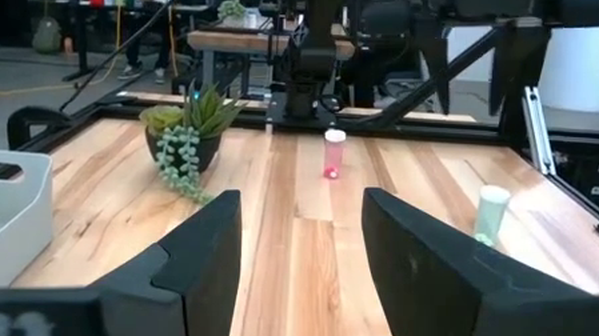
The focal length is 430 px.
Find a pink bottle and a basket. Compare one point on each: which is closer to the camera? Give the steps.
Pink bottle: pixel (334, 147), depth ~ 58.3 cm
Basket: pixel (19, 228), depth ~ 35.1 cm
Compare the depths: 35.1 < 58.3
Answer: basket
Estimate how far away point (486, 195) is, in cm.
42.9
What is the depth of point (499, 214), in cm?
42.7
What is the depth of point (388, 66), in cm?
252.7
